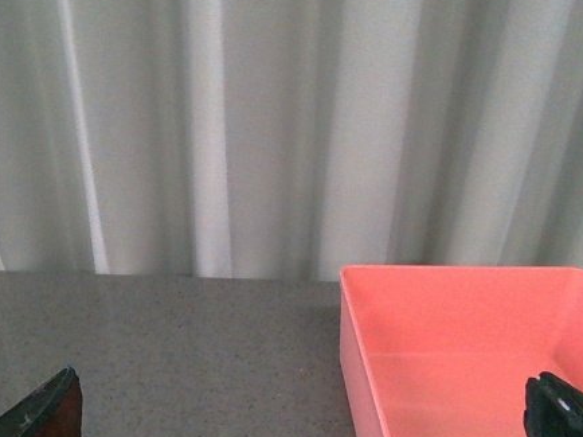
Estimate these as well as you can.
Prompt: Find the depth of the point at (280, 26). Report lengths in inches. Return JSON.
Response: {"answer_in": 22.7}

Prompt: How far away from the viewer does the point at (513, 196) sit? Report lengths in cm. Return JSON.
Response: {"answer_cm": 64.1}

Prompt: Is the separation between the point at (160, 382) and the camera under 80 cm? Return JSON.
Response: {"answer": true}

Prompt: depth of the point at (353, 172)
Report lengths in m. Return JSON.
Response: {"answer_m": 0.643}

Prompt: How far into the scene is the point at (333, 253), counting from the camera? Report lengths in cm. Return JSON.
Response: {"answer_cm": 69.4}

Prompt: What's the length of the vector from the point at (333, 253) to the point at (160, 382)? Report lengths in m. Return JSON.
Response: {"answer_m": 0.286}

